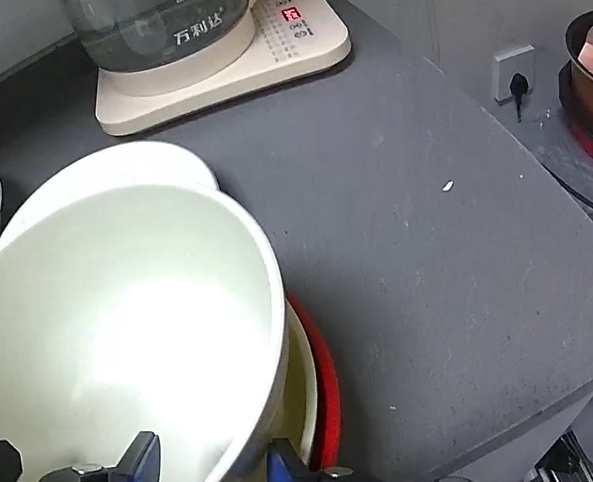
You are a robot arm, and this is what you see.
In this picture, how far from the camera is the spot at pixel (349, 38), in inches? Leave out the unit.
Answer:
16.3
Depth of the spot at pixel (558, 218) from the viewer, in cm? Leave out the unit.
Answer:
30.1
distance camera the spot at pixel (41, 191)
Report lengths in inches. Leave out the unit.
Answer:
14.5
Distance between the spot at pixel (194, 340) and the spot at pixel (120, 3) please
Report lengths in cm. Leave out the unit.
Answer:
28.2
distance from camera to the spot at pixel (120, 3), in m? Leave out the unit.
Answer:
0.348
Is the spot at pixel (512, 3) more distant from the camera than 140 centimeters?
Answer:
No.
